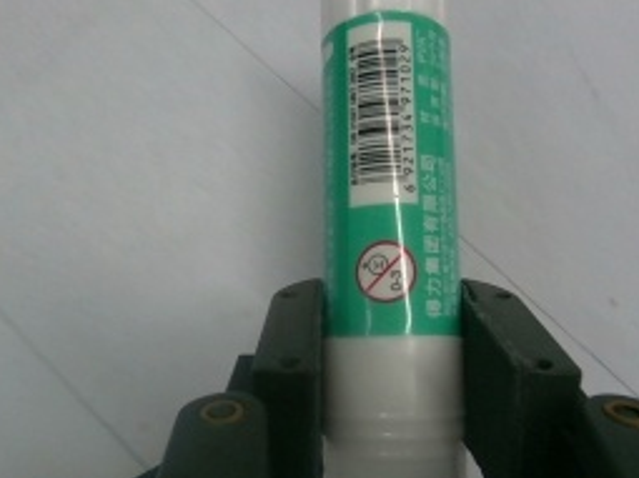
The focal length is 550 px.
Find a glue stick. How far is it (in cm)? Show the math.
Pixel: (392, 279)
Opposite edges: (327, 245), (458, 244)
Apparent span = sqrt((458 - 327)^2 + (245 - 244)^2) = 131 px
Actual span ≈ 2.2 cm
Distance from the camera = focal length * actual span / apparent span = 550 * 2.2 / 131 = 9.2 cm
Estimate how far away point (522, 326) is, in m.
0.08
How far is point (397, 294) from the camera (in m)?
0.09
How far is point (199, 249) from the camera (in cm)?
13.9
